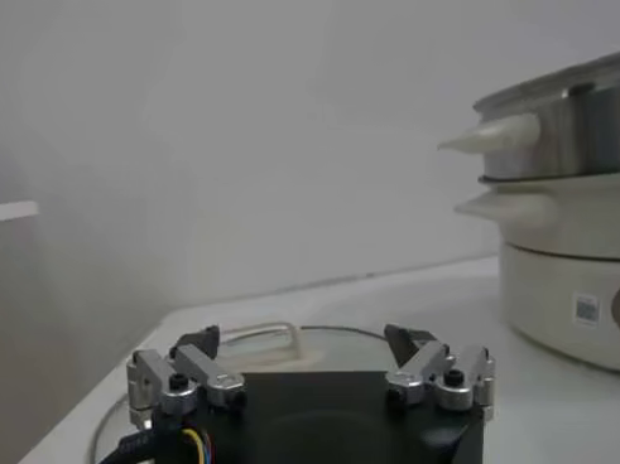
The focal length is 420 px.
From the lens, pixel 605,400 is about 285 mm away.
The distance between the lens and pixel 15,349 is 713 mm.
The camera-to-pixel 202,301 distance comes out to 711 mm.
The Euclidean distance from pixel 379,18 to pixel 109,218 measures 542 mm.
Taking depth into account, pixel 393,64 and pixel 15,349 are 819 mm apart.
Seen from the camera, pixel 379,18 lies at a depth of 649 mm.
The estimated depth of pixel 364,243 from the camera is 703 mm.
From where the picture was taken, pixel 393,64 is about 660 mm away.
